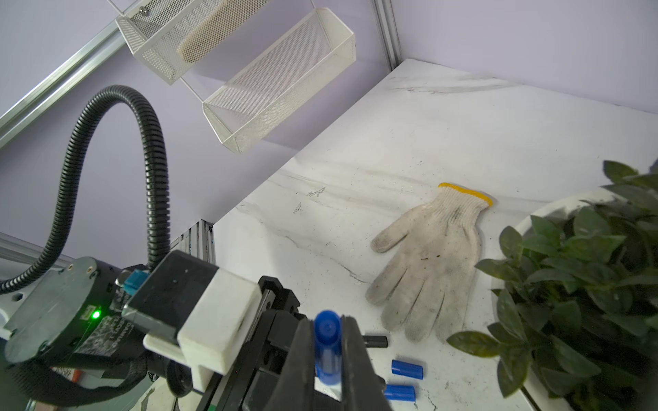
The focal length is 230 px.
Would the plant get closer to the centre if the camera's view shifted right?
yes

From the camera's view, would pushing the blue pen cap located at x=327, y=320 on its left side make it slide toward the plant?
yes

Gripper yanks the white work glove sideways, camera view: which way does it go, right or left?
left

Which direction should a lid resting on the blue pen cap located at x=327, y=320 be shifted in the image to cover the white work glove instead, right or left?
right

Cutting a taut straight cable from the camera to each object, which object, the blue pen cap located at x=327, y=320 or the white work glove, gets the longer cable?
the white work glove

